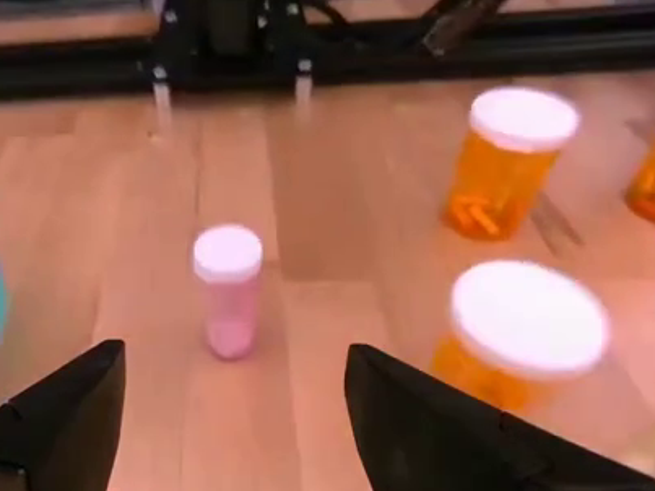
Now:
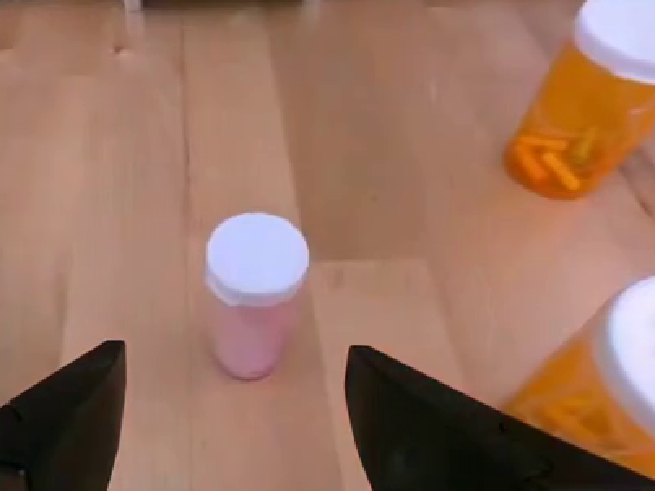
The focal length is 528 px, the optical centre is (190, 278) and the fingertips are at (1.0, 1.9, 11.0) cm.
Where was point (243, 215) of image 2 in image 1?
[220, 229]
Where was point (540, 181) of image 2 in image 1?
[468, 227]
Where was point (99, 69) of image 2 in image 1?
[136, 147]
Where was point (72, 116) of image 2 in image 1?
[113, 179]
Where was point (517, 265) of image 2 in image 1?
[447, 287]
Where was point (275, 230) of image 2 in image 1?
[242, 238]
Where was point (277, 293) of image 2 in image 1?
[239, 276]
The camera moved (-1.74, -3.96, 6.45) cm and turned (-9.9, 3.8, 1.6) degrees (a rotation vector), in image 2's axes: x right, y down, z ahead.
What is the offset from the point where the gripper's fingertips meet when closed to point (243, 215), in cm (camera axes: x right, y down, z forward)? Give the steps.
In image 1: (220, 229)
Lens distortion: small
Corrected for the turn = (220, 229) rotated by (9.9, -3.8, -1.6) degrees = (183, 134)
Shift in y = 134 − 215 = -81 px
Pixels from centre = 134 − 278 = -144 px
Depth = (focal length × move down − pixels from centre × move ahead) ÷ shift = (528 × (-3.96) − (-144) × 6.45) ÷ (-81) = (-2090.88 − (-928.8)) ÷ (-81) = -1162.08 ÷ (-81) = 14.3 cm
Right of the camera = (x − centre x) × depth ÷ focal length = (243 − 190) × 14.3 ÷ 528 = 1.4 cm
Down from the camera = (y − centre y) × depth ÷ focal length = (215 − 278) × 14.3 ÷ 528 = -1.7 cm
From the fingertips = (right, down, depth) − fingertips = (1.4, -1.7, 14.3) − (1.0, 1.9, 11.0) = (0.4, -3.6, 3.3) cm
Is that point where the fingertips would close? no
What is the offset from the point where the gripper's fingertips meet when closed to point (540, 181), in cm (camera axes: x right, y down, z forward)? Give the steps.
In image 1: (468, 227)
Lens distortion: small
Corrected for the turn = (468, 227) rotated by (9.9, -3.8, -1.6) degrees = (430, 128)
Shift in x = 430 − 540 = -110 px
Pixels from centre = 430 − 190 = 240 px
Depth = (focal length × move right − pixels from centre × move ahead) ÷ shift = (528 × (-1.74) − 240 × 6.45) ÷ (-110) = (-918.72 − 1548) ÷ (-110) = -2466.72 ÷ (-110) = 22.4 cm
Right of the camera ≈ 15.0 cm
Down from the camera ≈ -4.2 cm
From the fingertips = (right, down, depth) − fingertips = (15.0, -4.2, 22.4) − (1.0, 1.9, 11.0) = (14.0, -6.1, 11.4) cm
Is that point where the fingertips would close? no
